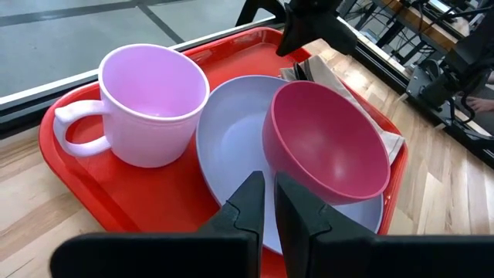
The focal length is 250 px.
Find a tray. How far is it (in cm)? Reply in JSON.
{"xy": [137, 199], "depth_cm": 23.7}
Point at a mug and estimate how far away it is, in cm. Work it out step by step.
Location: (153, 81)
Edges: (122, 160), (141, 44)
Apparent size = √((141 - 122)² + (160 - 44)²) = 118 px
Physical size ≈ 10.7 cm
Distance from the camera = focal length · physical size / apparent size = 250 · 10.7 / 118 = 22.7 cm
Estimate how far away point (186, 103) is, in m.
0.250
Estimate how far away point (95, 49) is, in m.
1.412
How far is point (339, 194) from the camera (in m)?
0.221
